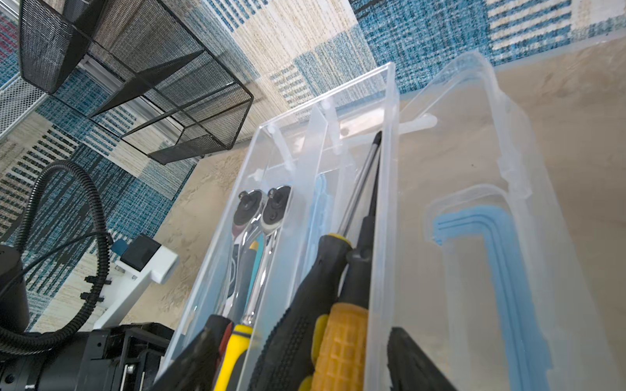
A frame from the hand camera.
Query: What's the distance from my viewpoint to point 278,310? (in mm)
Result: 134 mm
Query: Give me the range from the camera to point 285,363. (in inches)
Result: 3.8 in
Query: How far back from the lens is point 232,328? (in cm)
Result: 13.4 cm
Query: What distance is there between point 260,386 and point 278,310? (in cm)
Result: 4.1 cm
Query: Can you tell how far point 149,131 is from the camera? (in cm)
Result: 74.7 cm
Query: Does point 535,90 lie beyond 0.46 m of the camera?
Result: No
